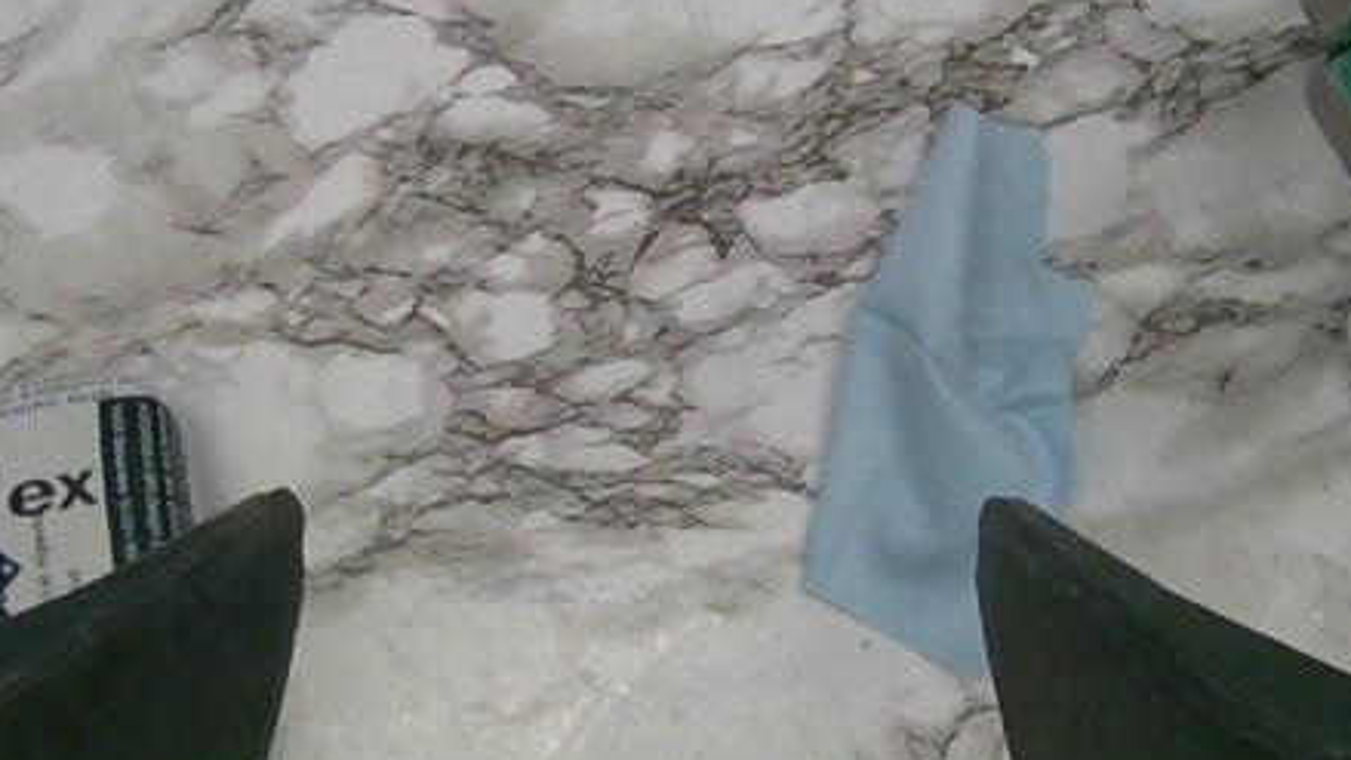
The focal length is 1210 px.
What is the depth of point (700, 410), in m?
0.339
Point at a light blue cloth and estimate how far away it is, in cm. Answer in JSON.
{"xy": [952, 404], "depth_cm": 31.1}
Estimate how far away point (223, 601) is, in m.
0.122
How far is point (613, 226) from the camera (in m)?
0.357
